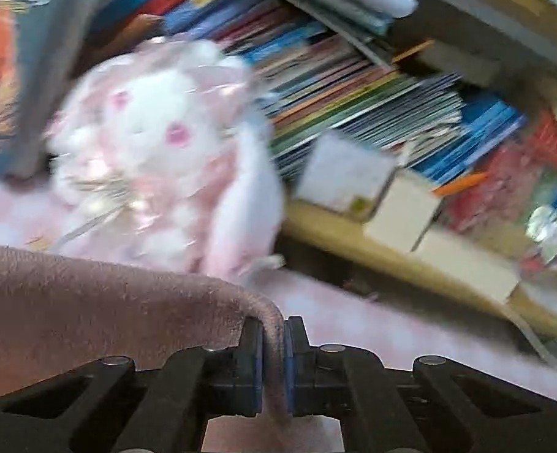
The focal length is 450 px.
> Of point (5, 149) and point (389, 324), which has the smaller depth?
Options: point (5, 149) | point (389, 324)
point (5, 149)
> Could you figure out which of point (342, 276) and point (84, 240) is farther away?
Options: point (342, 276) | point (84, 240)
point (342, 276)
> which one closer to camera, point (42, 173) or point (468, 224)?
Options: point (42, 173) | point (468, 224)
point (42, 173)
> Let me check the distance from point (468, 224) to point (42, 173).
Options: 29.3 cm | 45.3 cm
45.3 cm
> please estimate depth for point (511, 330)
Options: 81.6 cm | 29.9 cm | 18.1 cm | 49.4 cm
49.4 cm
